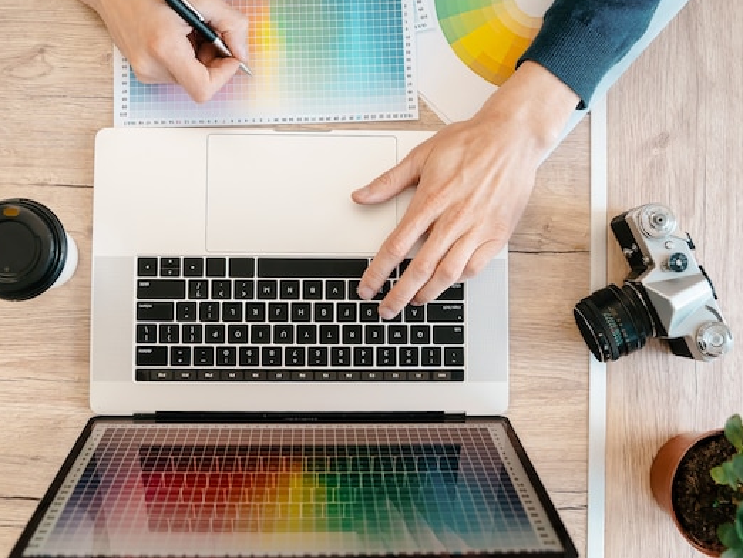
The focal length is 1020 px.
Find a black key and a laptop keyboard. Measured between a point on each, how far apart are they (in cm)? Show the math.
Black key: at (311, 268), depth ≈ 86.0 cm
Laptop keyboard: at (286, 325), depth ≈ 85.7 cm
Difference across the image ≈ 5.2 cm
Depth difference = 86.0 − 85.7 = 0.3 cm
Distance = √(difference across the image² + depth difference²) = √(5.2² + 0.3²) = 5.2 cm
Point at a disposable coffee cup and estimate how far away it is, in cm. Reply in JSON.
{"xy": [19, 249], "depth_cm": 81.4}
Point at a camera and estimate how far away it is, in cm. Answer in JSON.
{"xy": [655, 293], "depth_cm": 85.2}
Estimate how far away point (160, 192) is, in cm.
87.1
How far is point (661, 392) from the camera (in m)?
0.901
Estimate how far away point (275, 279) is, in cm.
85.9
